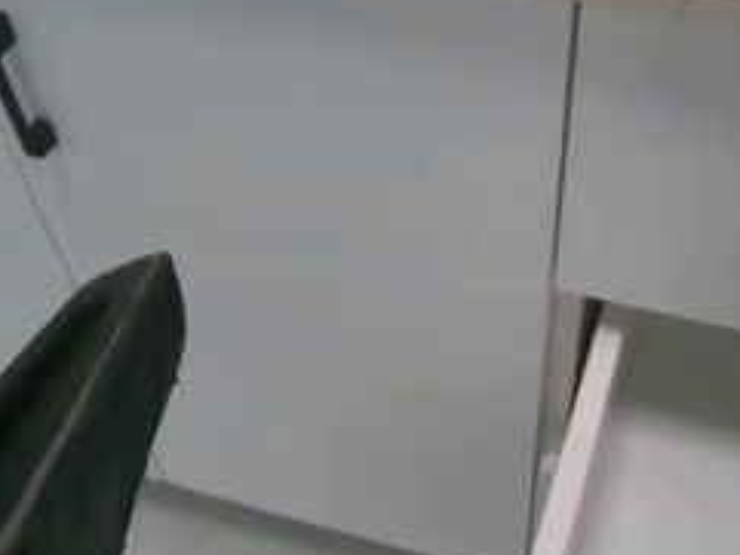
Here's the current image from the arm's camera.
Estimate the camera's range to the spot at pixel (729,219).
Options: 180.3 centimetres | 96.9 centimetres | 52.1 centimetres
Answer: 52.1 centimetres
What's the camera depth reading for the spot at pixel (695,513)?
Options: 186.1 centimetres | 42.2 centimetres | 113.5 centimetres | 69.2 centimetres
Answer: 69.2 centimetres
Camera distance of the spot at pixel (296,495)?
Options: 53.2 centimetres | 164.2 centimetres | 93.5 centimetres | 288.4 centimetres
Answer: 93.5 centimetres
Between the spot at pixel (296,495) and the spot at pixel (729,219), what's the distance?
Options: 54.3 centimetres | 28.7 centimetres
Answer: 54.3 centimetres
Measure how far the spot at pixel (492,145) and the spot at pixel (695,513) are from each other.
Options: 6.5 centimetres | 33.0 centimetres | 19.3 centimetres | 11.2 centimetres
Answer: 33.0 centimetres
What depth would a depth sensor at the camera report for the spot at pixel (397,13)?
Options: 12.2 centimetres | 6.0 centimetres | 24.6 centimetres | 49.7 centimetres
Answer: 49.7 centimetres
